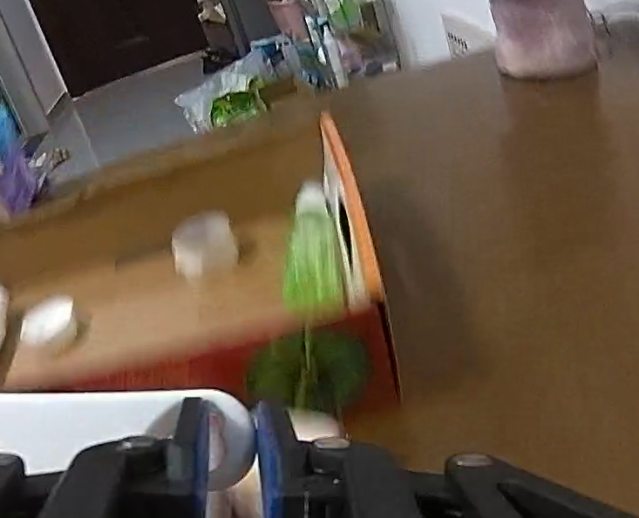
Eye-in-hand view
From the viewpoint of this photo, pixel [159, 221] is 47.8 cm away.
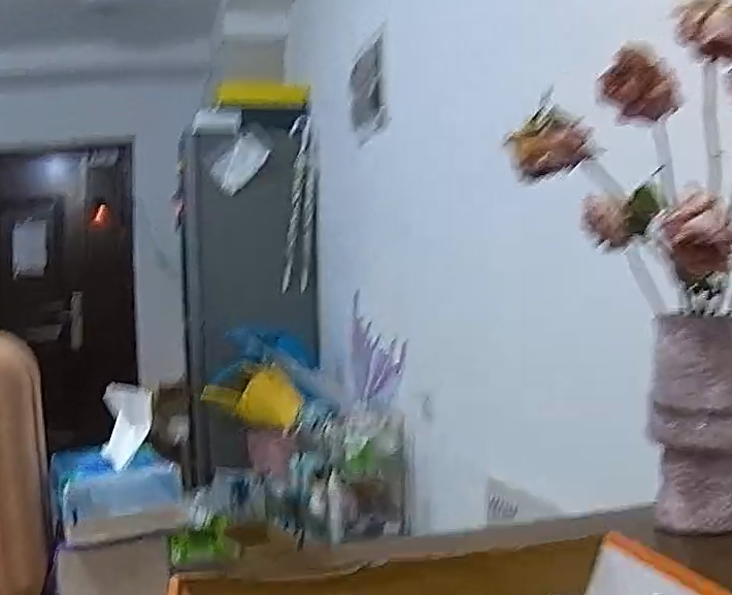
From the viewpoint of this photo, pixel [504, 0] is 164.9 cm away.
